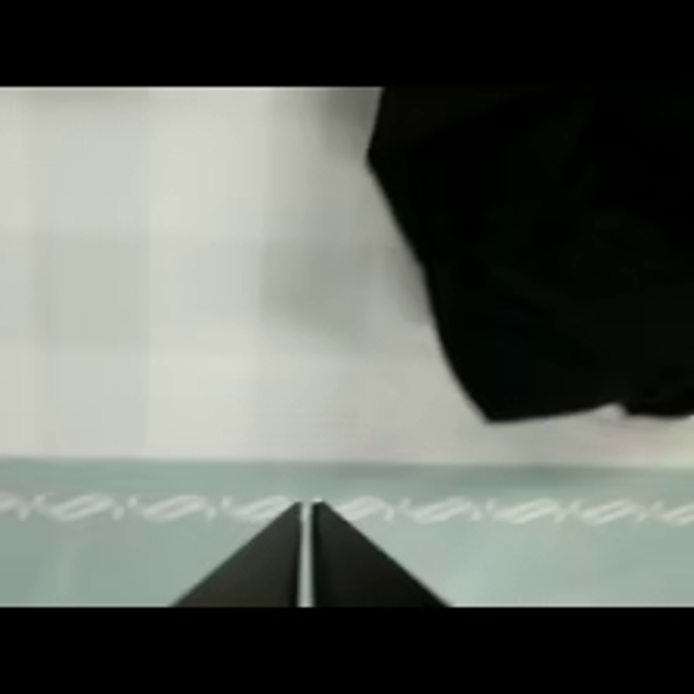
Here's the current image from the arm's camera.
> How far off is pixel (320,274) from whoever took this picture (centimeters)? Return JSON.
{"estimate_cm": 26.4}
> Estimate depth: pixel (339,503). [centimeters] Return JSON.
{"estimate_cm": 28.9}
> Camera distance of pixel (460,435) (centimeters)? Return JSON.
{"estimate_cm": 28.6}
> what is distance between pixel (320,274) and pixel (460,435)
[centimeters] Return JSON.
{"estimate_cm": 8.7}
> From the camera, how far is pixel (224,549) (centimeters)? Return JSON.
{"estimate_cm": 29.0}
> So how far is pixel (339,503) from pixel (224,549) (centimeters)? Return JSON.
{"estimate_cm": 5.0}
